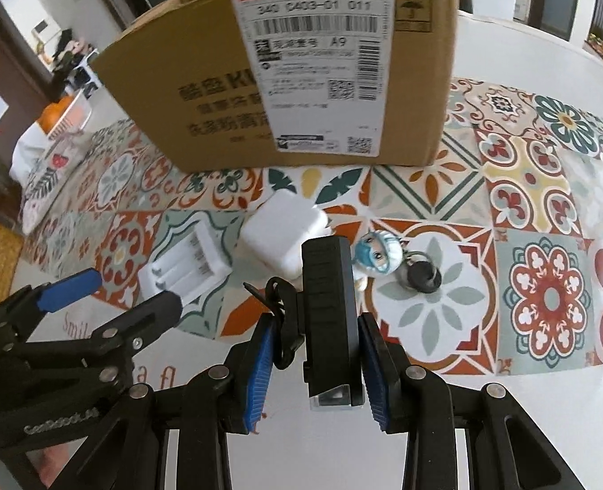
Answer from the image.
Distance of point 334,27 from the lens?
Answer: 100 mm.
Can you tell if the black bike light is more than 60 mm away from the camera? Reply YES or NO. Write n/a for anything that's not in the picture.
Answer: YES.
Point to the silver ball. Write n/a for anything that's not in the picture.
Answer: n/a
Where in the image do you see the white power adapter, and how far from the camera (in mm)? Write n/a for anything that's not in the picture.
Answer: 283,230, 162 mm
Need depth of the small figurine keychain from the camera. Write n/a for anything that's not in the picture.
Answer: 146 mm.
